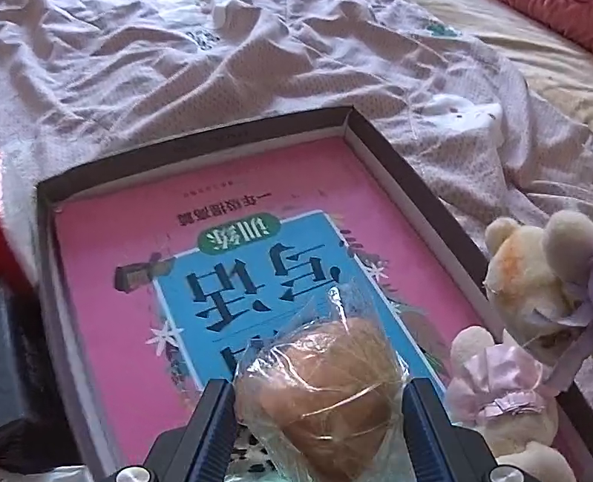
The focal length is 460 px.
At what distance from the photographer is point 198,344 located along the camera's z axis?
0.736 ft

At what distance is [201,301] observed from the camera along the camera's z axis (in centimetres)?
24.0

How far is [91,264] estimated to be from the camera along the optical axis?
0.242 meters

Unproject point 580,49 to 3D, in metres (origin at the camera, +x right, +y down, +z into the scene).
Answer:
(0.448, -0.319, 0.584)

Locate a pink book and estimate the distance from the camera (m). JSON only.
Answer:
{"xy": [253, 228], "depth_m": 0.275}

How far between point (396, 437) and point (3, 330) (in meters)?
0.158

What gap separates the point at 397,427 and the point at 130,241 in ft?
0.638

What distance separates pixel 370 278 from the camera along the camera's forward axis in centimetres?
26.3

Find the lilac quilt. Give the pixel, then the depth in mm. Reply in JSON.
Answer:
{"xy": [105, 35], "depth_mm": 419}

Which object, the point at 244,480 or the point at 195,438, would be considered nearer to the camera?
the point at 195,438

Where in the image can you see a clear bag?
(320, 422)

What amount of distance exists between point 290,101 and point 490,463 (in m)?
0.338

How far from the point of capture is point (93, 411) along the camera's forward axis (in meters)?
0.192

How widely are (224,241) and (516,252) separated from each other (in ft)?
0.569

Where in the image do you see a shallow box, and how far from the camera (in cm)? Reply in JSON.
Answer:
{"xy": [401, 168], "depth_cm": 28.9}

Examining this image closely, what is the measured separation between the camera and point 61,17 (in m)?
0.424

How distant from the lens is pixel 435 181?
12.39 inches

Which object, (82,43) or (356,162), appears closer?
(356,162)

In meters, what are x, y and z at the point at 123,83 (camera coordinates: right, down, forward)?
(-0.150, -0.137, 0.359)

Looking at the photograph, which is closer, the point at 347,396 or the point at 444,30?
the point at 347,396

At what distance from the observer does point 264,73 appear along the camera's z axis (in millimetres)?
372
